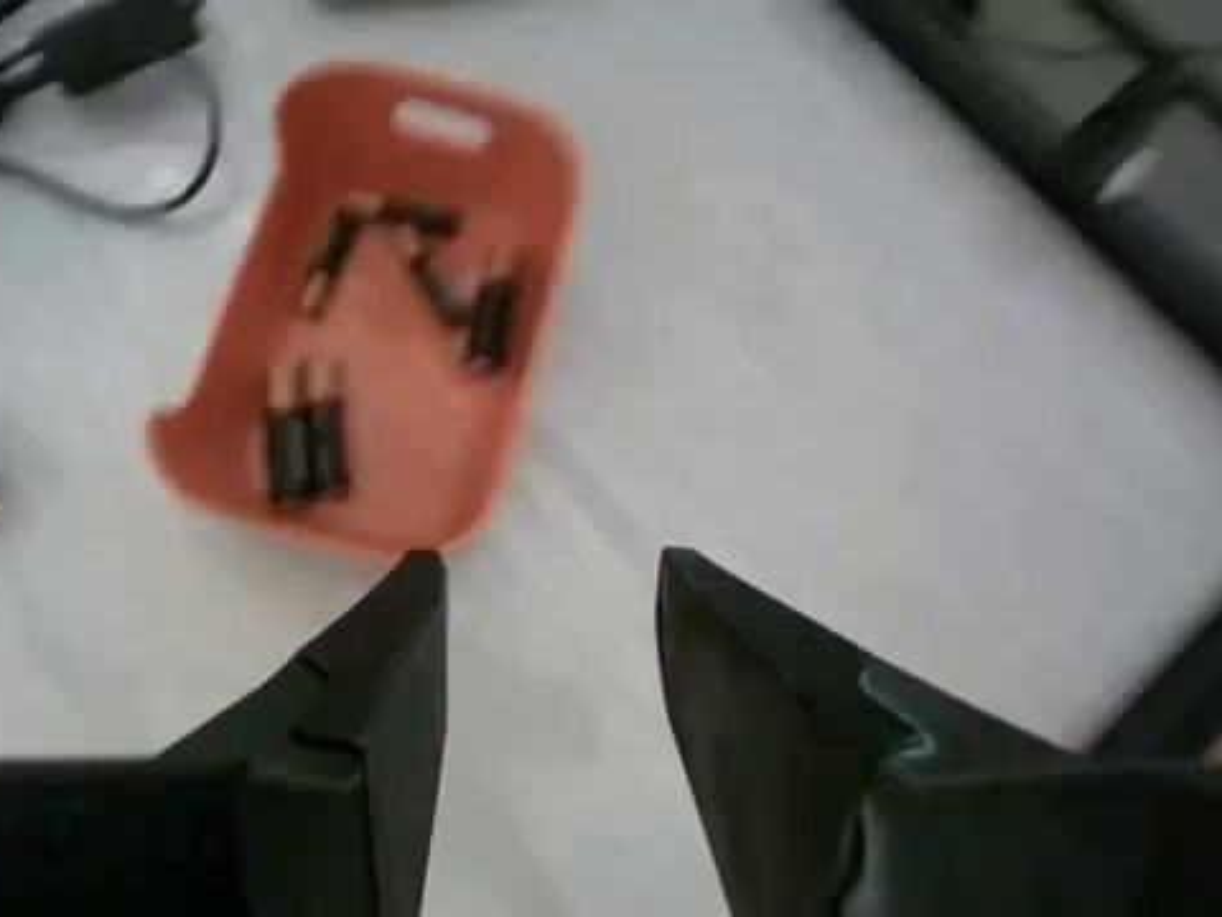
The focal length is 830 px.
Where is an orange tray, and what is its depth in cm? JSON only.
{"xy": [378, 304], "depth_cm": 31.0}
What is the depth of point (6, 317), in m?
0.307
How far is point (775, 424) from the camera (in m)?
0.311
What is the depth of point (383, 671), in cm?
7.2
